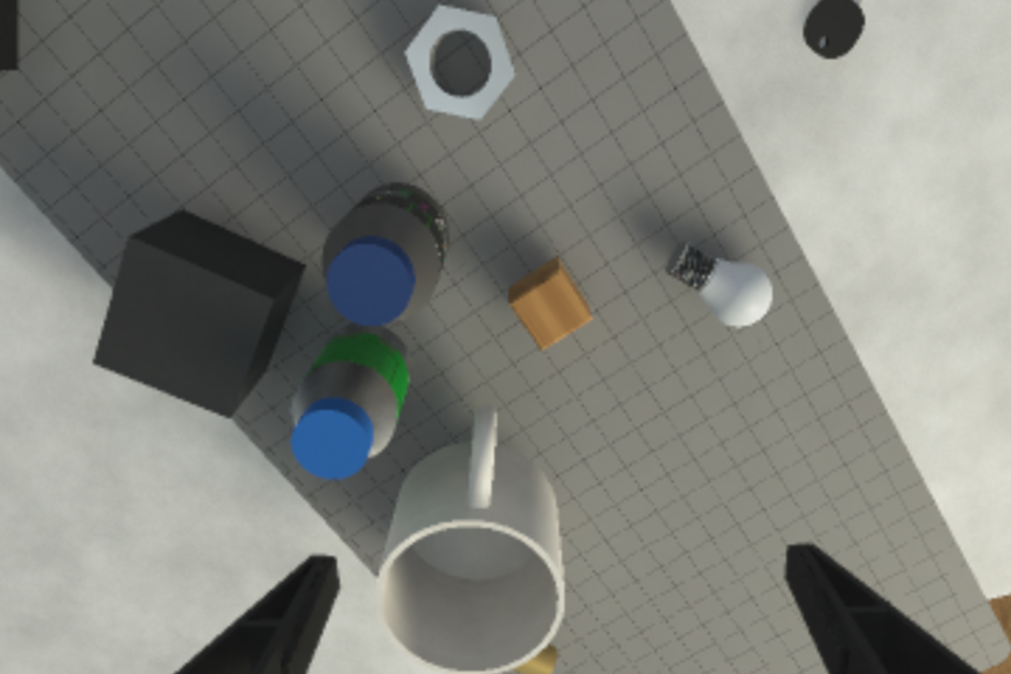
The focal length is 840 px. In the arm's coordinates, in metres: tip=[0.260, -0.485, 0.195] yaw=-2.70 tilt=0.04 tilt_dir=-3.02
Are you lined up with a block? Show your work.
Block: pixel (549, 304)
Spot straight below the gripper: (536, 292)
Offset right in the picture ≈ 0.005 m
Offset up in the picture ≈ -0.006 m
Picture right, in the arm's axes = (cos(yaw), sin(yaw)) = (cos(-2.70), sin(-2.70)) = (-0.904, -0.427)
Picture up, in the arm's axes = (-sin(yaw), cos(yaw)) = (0.427, -0.904)
Move = offset right × picture right + offset up × picture up = 0.005 × (-0.904, -0.427) + (-0.006) × (0.427, -0.904) = (-0.007, 0.003) m
Target = tip + move = (0.260, -0.485) + (-0.007, 0.003) = (0.253, -0.482) m
Length of the move = √((-0.007)² + 0.003²) = 0.008 m
Lined up (within 0.02 m)? 0.008 < 0.02, so yes
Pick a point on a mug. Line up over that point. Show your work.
Mug: pixel (470, 571)
Spot straight below the gripper: (536, 292)
Offset right in the picture ≈ -0.040 m
Offset up in the picture ≈ -0.160 m
Picture right, in the arm's axes = (cos(yaw), sin(yaw)) = (cos(-2.70), sin(-2.70)) = (-0.904, -0.427)
Picture up, in the arm's axes = (-sin(yaw), cos(yaw)) = (0.427, -0.904)
Move = offset right × picture right + offset up × picture up = -0.040 × (-0.904, -0.427) + (-0.160) × (0.427, -0.904) = (-0.032, 0.162) m
Target = tip + move = (0.260, -0.485) + (-0.032, 0.162) = (0.228, -0.323) m
Length of the move = √((-0.032)² + 0.162²) = 0.165 m
Lined up already (within 0.02 m)? 0.165 ≥ 0.02, so no
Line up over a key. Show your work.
Key: pixel (841, 15)
Spot straight below the gripper: (536, 292)
Offset right in the picture ≈ 0.131 m
Offset up in the picture ≈ 0.106 m
Picture right, in the arm's axes = (cos(yaw), sin(yaw)) = (cos(-2.70), sin(-2.70)) = (-0.904, -0.427)
Picture up, in the arm's axes = (-sin(yaw), cos(yaw)) = (0.427, -0.904)
Move = offset right × picture right + offset up × picture up = 0.131 × (-0.904, -0.427) + 0.106 × (0.427, -0.904) = (-0.073, -0.152) m
Target = tip + move = (0.260, -0.485) + (-0.073, -0.152) = (0.187, -0.637) m
Length of the move = √((-0.073)² + (-0.152)²) = 0.169 m
Lined up already (within 0.02 m)? 0.169 ≥ 0.02, so no
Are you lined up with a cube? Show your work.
Cube: pixel (197, 313)
Spot straight below the gripper: (536, 292)
Offset right in the picture ≈ -0.136 m
Offset up in the picture ≈ 0.006 m (as if seen from straight overhead; perspective puts the point's pixel below the landing spot)
Picture right, in the arm's axes = (cos(yaw), sin(yaw)) = (cos(-2.70), sin(-2.70)) = (-0.904, -0.427)
Picture up, in the arm's axes = (-sin(yaw), cos(yaw)) = (0.427, -0.904)
Move = offset right × picture right + offset up × picture up = -0.136 × (-0.904, -0.427) + 0.006 × (0.427, -0.904) = (0.126, 0.053) m
Target = tip + move = (0.260, -0.485) + (0.126, 0.053) = (0.386, -0.432) m
Length of the move = √(0.126² + 0.053²) = 0.137 m
Lined up (within 0.02 m)? 0.137 ≥ 0.02, so no
